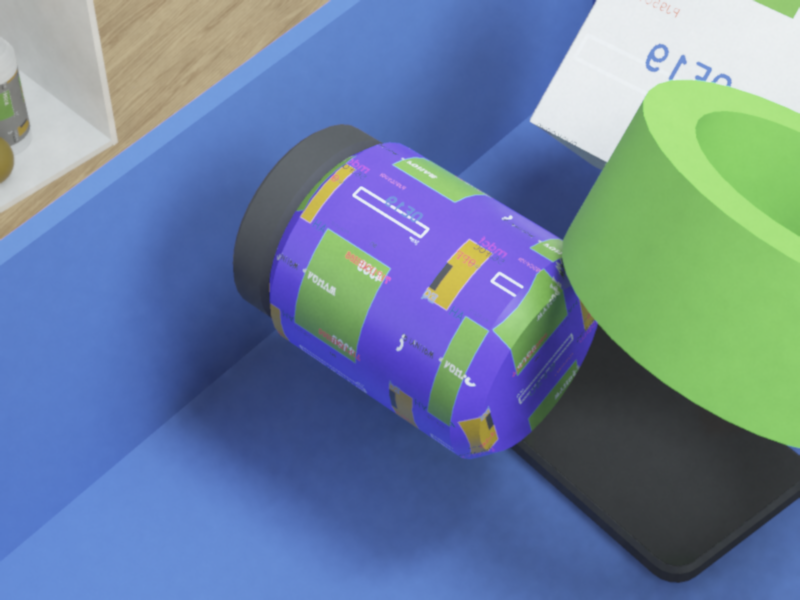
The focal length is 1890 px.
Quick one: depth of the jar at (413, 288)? Approx. 21.0 inches
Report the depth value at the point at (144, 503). Approx. 25.0 inches
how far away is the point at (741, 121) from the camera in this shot Approx. 21.4 inches
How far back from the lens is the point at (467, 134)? Approx. 28.9 inches
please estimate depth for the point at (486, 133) Approx. 29.3 inches
